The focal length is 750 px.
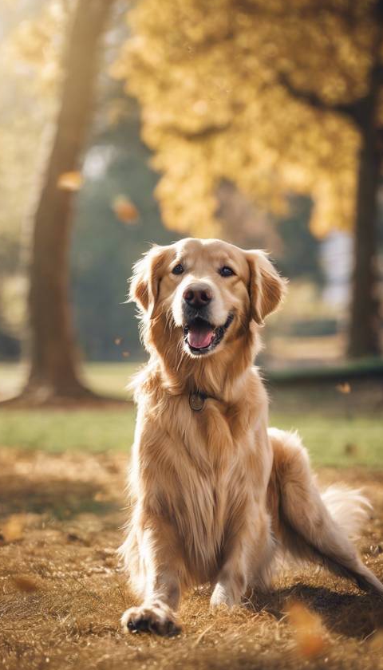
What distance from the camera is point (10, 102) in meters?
32.7

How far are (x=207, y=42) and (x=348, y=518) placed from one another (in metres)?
13.2

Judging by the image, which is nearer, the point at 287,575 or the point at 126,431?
the point at 287,575

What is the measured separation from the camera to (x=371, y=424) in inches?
397

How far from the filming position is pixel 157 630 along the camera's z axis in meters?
2.53

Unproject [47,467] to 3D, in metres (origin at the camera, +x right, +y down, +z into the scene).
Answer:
(-1.38, 1.27, 7.18)

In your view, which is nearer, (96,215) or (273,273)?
(273,273)

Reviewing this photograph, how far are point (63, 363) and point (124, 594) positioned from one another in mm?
9451

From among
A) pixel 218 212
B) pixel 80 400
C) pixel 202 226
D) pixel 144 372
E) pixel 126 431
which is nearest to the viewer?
pixel 144 372

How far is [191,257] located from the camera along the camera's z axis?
3.50m

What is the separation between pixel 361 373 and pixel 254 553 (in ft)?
32.1

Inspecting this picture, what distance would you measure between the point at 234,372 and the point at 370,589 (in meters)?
1.15

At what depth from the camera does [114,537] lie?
452 centimetres

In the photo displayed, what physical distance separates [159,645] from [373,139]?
14404 millimetres

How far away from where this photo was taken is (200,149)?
680 inches

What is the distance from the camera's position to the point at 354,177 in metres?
17.7

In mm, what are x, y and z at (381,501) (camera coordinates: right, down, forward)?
(1387, 1217, 5488)

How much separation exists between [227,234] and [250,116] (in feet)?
41.4

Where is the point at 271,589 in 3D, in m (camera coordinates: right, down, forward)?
(0.36, 1.15, 3.40)

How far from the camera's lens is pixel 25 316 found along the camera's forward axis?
1308cm

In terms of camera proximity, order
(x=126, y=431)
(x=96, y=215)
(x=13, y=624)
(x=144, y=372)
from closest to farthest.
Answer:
(x=13, y=624)
(x=144, y=372)
(x=126, y=431)
(x=96, y=215)

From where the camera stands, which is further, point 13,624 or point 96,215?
point 96,215

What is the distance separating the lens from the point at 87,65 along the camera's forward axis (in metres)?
12.5
